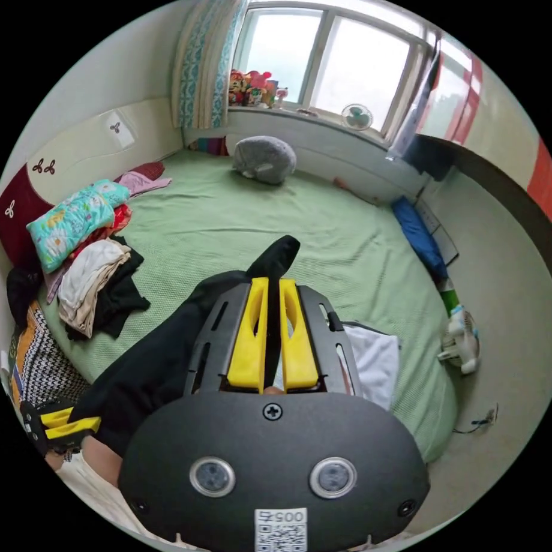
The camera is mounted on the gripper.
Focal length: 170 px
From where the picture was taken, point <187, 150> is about 114.8 cm away.
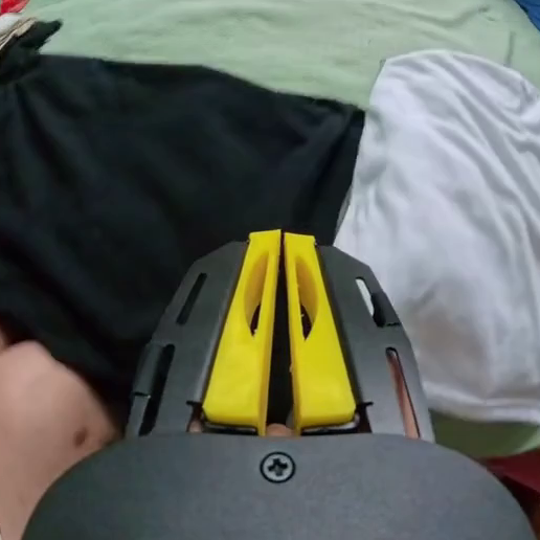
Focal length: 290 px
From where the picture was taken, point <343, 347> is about 7.5 cm away.
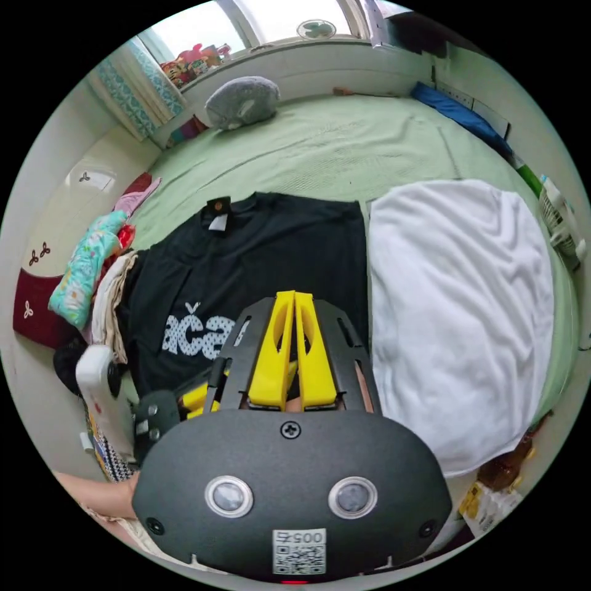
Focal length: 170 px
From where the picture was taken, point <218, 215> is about 29.3 cm away.
